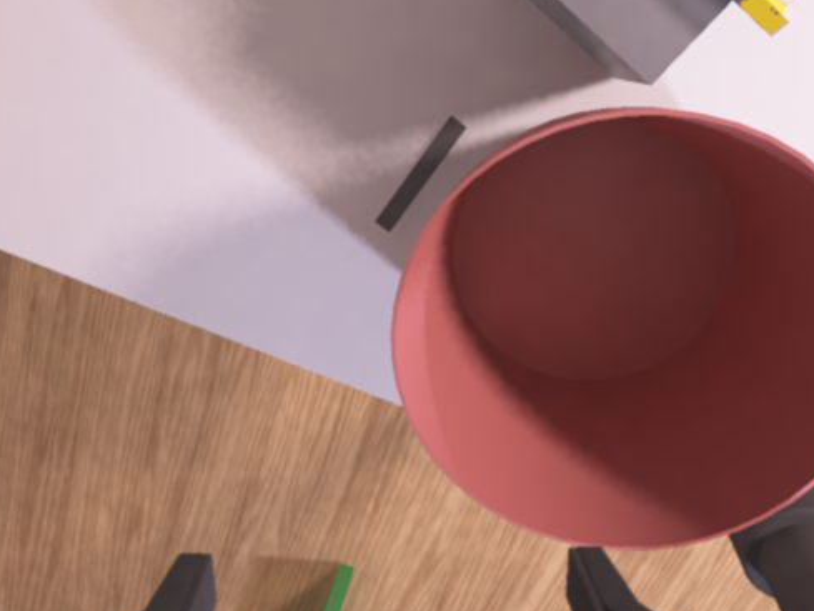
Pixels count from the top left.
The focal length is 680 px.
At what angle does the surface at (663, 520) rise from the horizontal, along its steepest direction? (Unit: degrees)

88

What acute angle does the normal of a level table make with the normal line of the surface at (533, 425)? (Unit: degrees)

85

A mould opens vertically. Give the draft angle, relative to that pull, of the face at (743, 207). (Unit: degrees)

6

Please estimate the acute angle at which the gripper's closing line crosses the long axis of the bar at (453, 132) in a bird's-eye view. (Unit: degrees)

54

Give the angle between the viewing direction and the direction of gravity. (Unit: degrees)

21

